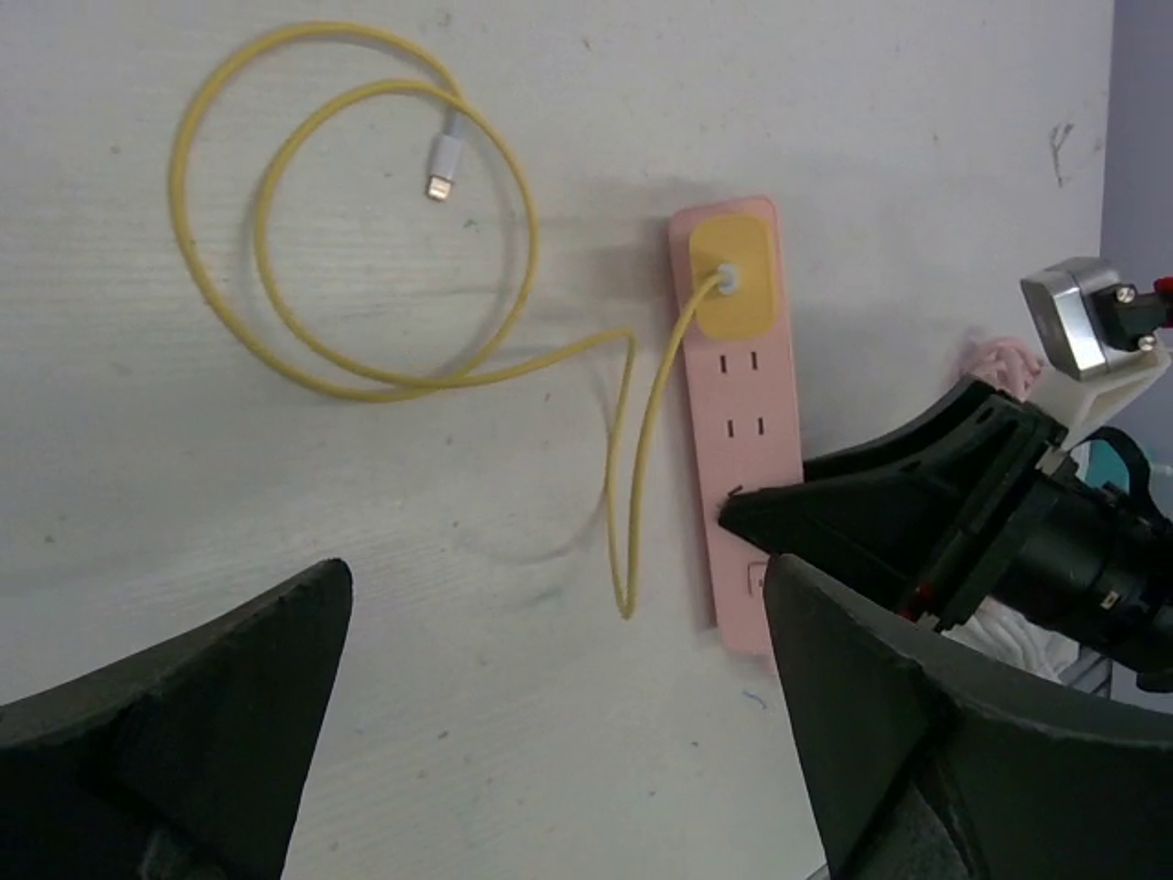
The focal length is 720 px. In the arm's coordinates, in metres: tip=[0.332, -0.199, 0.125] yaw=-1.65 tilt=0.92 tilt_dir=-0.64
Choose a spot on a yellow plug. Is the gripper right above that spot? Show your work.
Yellow plug: at (730, 239)
Where the gripper would land: (372, 486)
Offset right in the image ≈ 0.114 m
Offset up in the image ≈ 0.087 m
Image right, in the arm's axes = (cos(yaw), sin(yaw)) = (cos(-1.65), sin(-1.65)) = (-0.079, -0.997)
Image up, in the arm's axes = (-sin(yaw), cos(yaw)) = (0.997, -0.079)
Move = offset right * image right + offset up * image up = 0.114 * (-0.079, -0.997) + 0.087 * (0.997, -0.079) = (0.078, -0.121) m
New position = tip + move = (0.332, -0.199) + (0.078, -0.121) = (0.410, -0.320) m
Length of the move = sqrt(0.078^2 + (-0.121)^2) = 0.144 m
Lined up (within 0.02 m)? 0.144 >= 0.02, so no
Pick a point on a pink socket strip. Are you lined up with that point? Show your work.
Pink socket strip: at (743, 395)
Where the gripper would land: (372, 486)
Offset right in the image ≈ 0.148 m
Offset up in the image ≈ 0.030 m
Image right, in the arm's axes = (cos(yaw), sin(yaw)) = (cos(-1.65), sin(-1.65)) = (-0.079, -0.997)
Image up, in the arm's axes = (-sin(yaw), cos(yaw)) = (0.997, -0.079)
Move = offset right * image right + offset up * image up = 0.148 * (-0.079, -0.997) + 0.030 * (0.997, -0.079) = (0.018, -0.150) m
New position = tip + move = (0.332, -0.199) + (0.018, -0.150) = (0.350, -0.349) m
Length of the move = sqrt(0.018^2 + (-0.150)^2) = 0.151 m
Lined up (within 0.02 m)? 0.151 >= 0.02, so no
